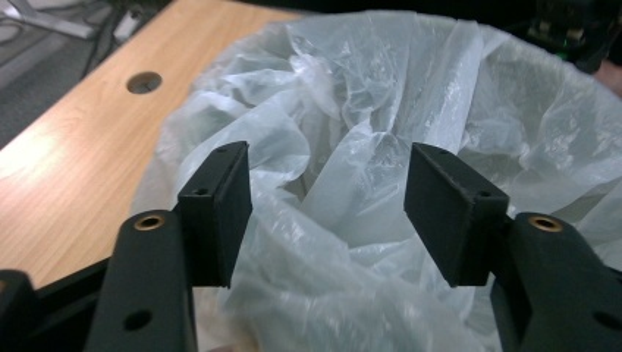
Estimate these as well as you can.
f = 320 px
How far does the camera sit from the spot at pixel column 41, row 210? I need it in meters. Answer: 0.335 meters
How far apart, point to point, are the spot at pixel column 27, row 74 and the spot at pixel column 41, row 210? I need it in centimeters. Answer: 149.6 centimeters
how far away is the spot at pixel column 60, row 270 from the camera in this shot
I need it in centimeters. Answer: 30.1 centimeters
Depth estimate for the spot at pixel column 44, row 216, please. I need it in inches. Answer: 13.1 inches
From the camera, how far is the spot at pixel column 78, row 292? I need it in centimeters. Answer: 6.7 centimeters
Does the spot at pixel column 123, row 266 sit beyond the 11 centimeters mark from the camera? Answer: no
